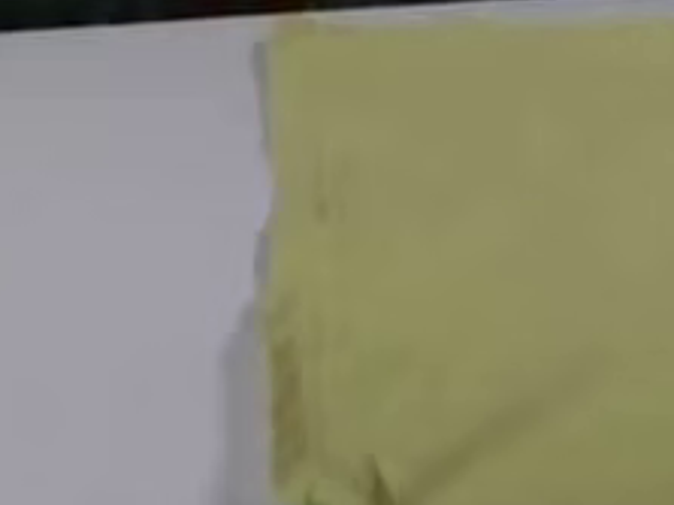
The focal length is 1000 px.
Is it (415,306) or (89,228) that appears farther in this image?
(89,228)

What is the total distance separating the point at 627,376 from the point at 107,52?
353mm

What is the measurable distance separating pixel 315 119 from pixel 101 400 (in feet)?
0.634

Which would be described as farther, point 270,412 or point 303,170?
point 303,170

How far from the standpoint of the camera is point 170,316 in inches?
13.05

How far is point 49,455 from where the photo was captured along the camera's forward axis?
0.897ft

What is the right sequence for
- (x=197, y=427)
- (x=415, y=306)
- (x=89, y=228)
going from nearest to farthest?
1. (x=197, y=427)
2. (x=415, y=306)
3. (x=89, y=228)

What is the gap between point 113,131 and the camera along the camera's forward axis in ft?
1.493

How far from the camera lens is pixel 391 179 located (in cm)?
40.0

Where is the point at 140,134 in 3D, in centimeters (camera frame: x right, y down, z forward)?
(-9.0, -5.3, 45.2)

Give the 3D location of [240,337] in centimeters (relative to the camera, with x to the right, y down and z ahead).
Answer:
(-3.2, 2.8, 32.2)

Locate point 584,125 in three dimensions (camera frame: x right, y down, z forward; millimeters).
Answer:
(107, -55, 439)

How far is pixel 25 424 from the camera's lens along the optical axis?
28.5 cm

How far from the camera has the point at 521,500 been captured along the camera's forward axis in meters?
0.253

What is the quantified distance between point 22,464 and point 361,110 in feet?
0.786

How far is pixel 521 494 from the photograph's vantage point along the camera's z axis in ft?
0.836

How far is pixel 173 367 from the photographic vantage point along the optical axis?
12.15 inches

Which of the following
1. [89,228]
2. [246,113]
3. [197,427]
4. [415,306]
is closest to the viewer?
[197,427]

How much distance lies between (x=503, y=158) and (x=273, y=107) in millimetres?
112

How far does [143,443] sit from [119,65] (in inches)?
11.52

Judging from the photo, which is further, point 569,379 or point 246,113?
point 246,113

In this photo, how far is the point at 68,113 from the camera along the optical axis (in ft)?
1.546

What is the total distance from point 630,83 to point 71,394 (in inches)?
11.98
